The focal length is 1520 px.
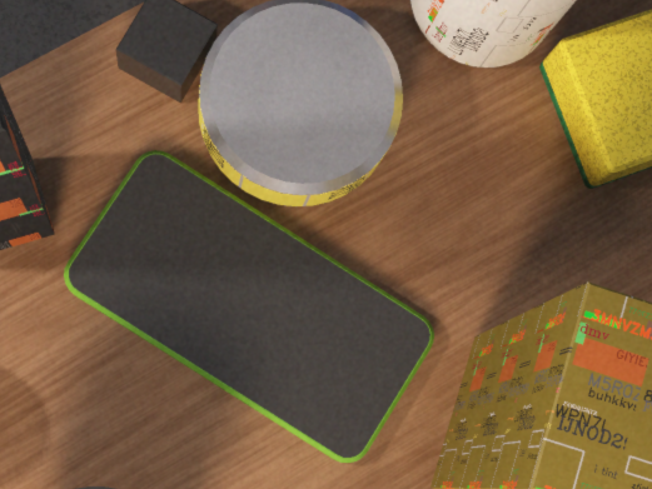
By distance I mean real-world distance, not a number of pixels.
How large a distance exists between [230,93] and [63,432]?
0.157 m

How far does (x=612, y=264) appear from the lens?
669mm

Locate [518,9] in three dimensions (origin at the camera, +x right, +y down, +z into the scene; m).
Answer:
(0.075, -0.092, 0.590)

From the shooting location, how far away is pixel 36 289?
0.643 metres

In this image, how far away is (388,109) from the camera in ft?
2.079

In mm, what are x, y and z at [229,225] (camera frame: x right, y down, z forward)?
(-41, -8, 647)

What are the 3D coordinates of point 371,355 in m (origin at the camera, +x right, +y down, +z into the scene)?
(0.019, 0.047, 0.644)

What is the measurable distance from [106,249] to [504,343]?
6.84 inches

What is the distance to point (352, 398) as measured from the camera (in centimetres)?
64.0

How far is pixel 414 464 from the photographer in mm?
647

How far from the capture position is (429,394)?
652mm

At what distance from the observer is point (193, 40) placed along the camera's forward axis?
2.081ft

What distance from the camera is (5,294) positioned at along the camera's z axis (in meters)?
0.641

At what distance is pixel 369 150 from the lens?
2.067 ft
